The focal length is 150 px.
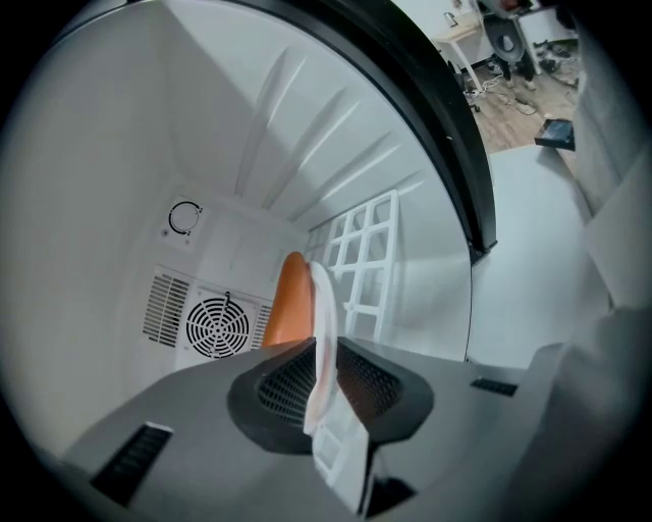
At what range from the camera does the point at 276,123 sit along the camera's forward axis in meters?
0.09

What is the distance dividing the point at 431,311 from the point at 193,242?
347 millimetres

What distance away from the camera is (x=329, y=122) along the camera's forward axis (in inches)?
3.36

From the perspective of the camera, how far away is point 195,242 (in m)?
0.16

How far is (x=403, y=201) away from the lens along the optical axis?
0.457 ft

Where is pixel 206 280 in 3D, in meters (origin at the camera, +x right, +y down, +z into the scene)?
(-0.154, 0.026, 0.167)

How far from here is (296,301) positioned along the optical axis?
13.0cm

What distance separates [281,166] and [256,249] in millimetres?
122

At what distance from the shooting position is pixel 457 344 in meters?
0.15

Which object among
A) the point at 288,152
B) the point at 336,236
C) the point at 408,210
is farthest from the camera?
the point at 336,236

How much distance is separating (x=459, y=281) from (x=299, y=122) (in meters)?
0.26

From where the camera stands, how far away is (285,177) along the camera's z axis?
0.471ft

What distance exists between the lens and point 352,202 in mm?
158

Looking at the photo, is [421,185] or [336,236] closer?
[421,185]

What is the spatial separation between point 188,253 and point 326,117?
21.0 centimetres

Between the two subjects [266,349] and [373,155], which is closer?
[266,349]

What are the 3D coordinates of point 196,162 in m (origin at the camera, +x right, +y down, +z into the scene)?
(-0.148, -0.111, 0.126)

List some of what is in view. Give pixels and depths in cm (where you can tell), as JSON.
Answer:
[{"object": "plate", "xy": [318, 297]}, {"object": "fridge", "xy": [204, 142], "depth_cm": 10.1}]
